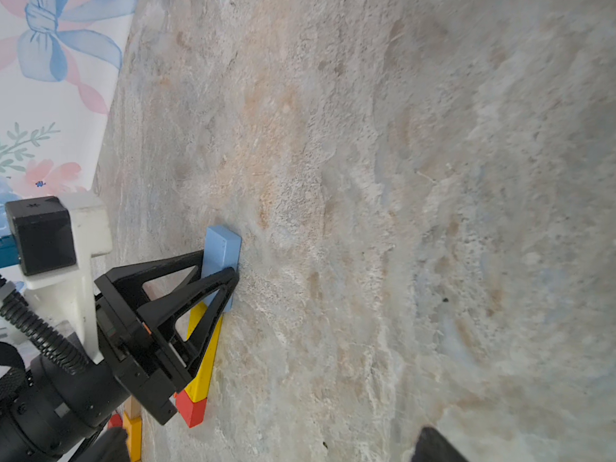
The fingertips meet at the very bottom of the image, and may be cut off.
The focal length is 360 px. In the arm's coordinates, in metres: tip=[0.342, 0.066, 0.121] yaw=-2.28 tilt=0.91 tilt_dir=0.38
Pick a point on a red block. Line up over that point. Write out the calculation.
Red block: pixel (191, 410)
Spot straight below the gripper: (454, 345)
Offset right in the image ≈ -0.227 m
Offset up in the image ≈ -0.120 m
Image right, in the arm's axes = (cos(yaw), sin(yaw)) = (cos(-2.28), sin(-2.28)) = (-0.651, -0.759)
Image up, in the arm's axes = (-sin(yaw), cos(yaw)) = (0.759, -0.651)
Move = offset right · image right + offset up · image up = -0.227 · (-0.651, -0.759) + (-0.120) · (0.759, -0.651) = (0.057, 0.250) m
New position = tip + move = (0.342, 0.066) + (0.057, 0.250) = (0.399, 0.316) m
Length of the move = √(0.057² + 0.250²) = 0.256 m
Already lined up (within 0.02 m)? 0.256 ≥ 0.02, so no
